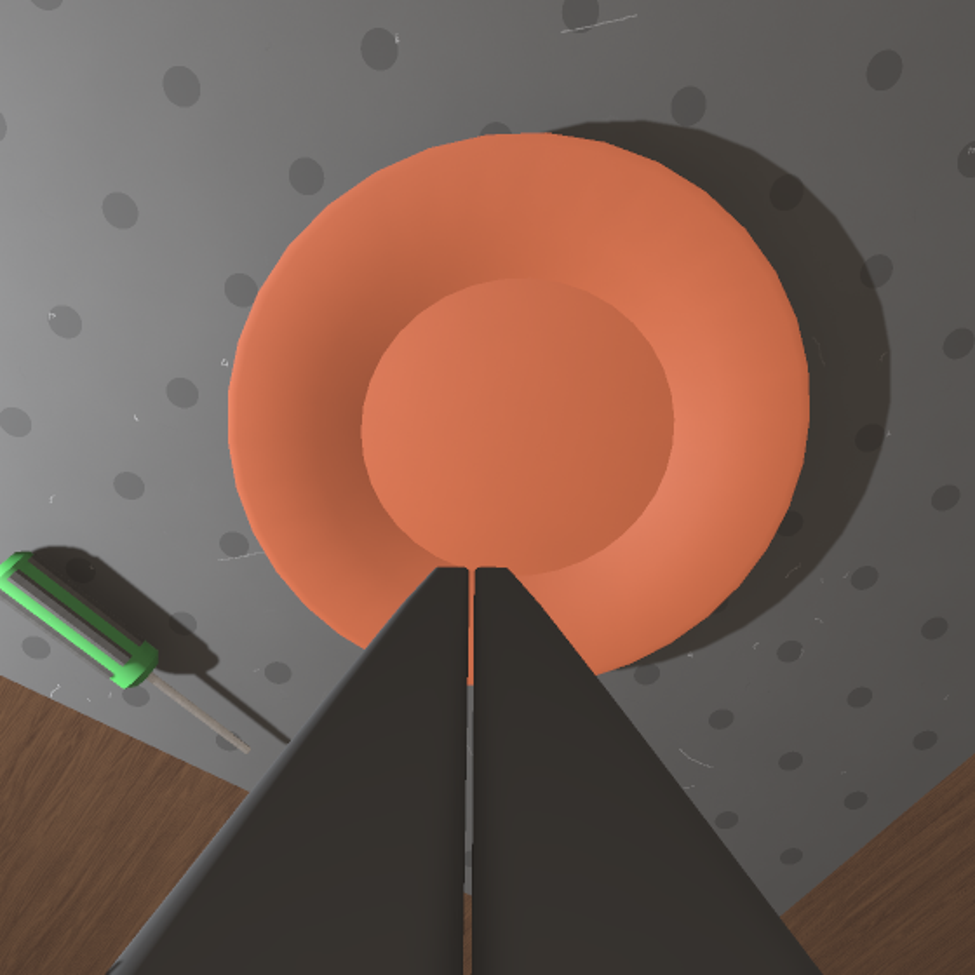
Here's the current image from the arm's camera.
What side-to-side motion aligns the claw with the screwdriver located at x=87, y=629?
Just about 6 in left.
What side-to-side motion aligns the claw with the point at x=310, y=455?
Just about 2 in left.
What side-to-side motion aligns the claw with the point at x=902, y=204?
Just about 5 in right.
